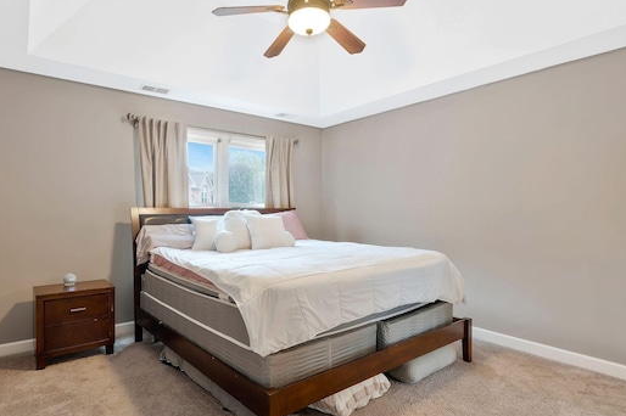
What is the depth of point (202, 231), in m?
3.40
